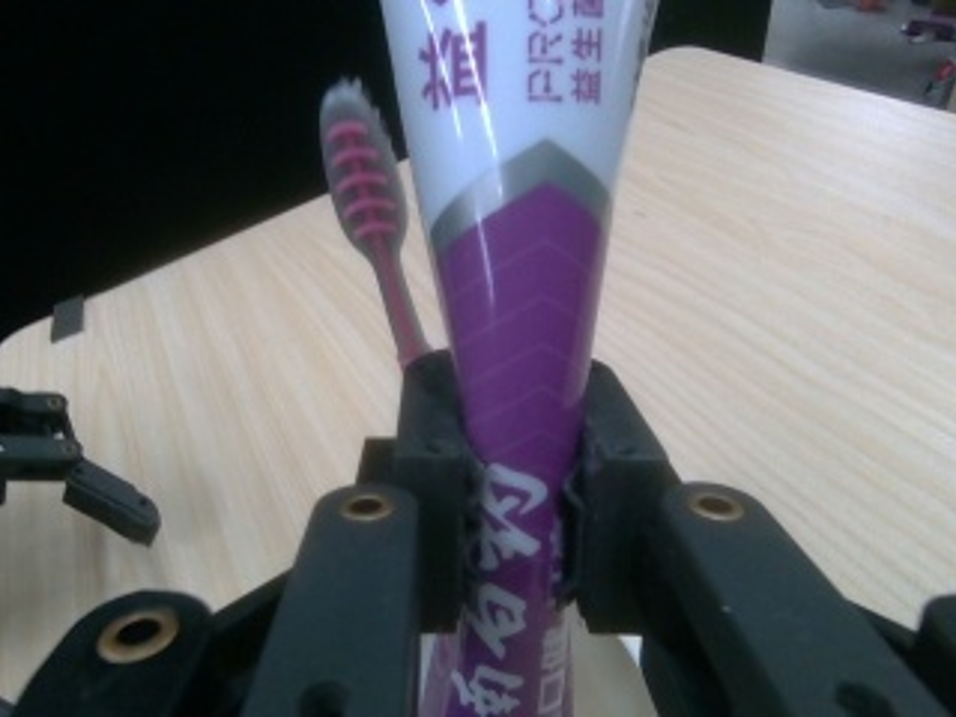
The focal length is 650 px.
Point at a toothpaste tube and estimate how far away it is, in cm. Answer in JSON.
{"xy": [515, 70], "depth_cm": 6.6}
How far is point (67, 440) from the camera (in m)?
0.258
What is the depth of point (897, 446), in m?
0.246
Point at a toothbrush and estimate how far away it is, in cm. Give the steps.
Position in the image: (359, 162)
Edges: (344, 230), (406, 216)
Apparent size = sqrt((406 - 344)**2 + (230 - 216)**2) = 64 px
Actual size ~ 1.0 cm
Depth = focal length * actual size / apparent size = 650 * 1.0 / 64 = 10.2 cm
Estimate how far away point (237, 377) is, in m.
0.353
